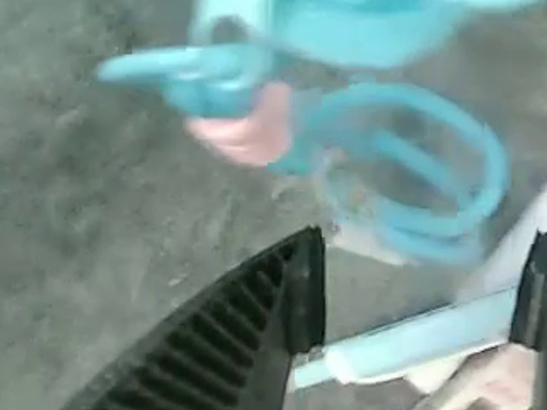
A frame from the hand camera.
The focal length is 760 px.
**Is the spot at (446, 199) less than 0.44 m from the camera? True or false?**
True.

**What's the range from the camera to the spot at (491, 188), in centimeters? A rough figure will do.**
21 cm or so.

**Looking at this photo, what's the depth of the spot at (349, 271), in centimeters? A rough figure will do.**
Roughly 22 cm from the viewpoint.

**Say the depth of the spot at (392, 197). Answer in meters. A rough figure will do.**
Maybe 0.21 m.

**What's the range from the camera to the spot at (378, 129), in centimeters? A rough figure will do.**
Close to 21 cm.

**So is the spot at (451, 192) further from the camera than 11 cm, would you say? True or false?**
True.

